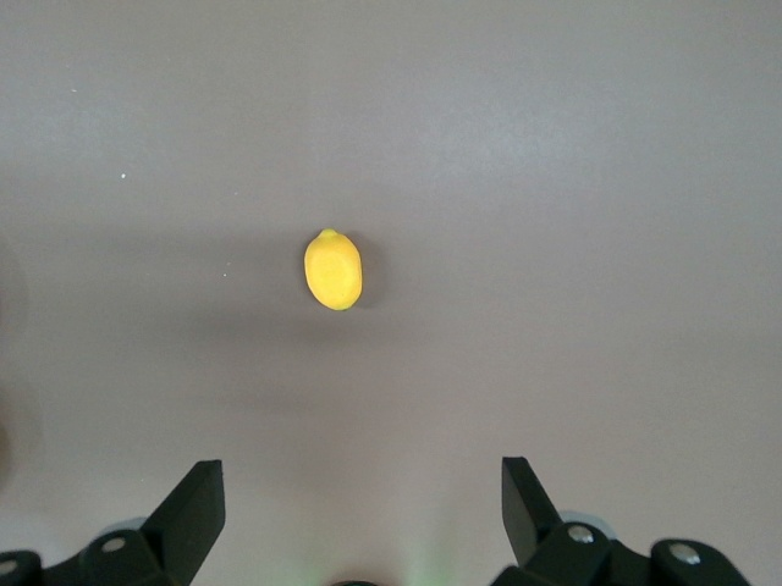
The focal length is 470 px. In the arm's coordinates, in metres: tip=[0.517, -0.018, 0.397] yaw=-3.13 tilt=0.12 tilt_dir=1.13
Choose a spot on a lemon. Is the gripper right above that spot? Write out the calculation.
Lemon: pixel (334, 269)
Where the gripper would land: (398, 271)
Error right in the image ≈ -0.066 m
Error up in the image ≈ 0.012 m
Image right, in the arm's axes = (cos(yaw), sin(yaw)) = (cos(-3.13), sin(-3.13)) = (-1.000, -0.012)
Image up, in the arm's axes = (-sin(yaw), cos(yaw)) = (0.012, -1.000)
Move = error right * image right + error up * image up = -0.066 * (-1.000, -0.012) + 0.012 * (0.012, -1.000) = (0.066, -0.011) m
Goal = tip + move = (0.517, -0.018) + (0.066, -0.011) = (0.583, -0.029) m
Length of the move = sqrt(0.066^2 + (-0.011)^2) = 0.067 m
Lined up (within 0.02 m)? 0.067 >= 0.02, so no
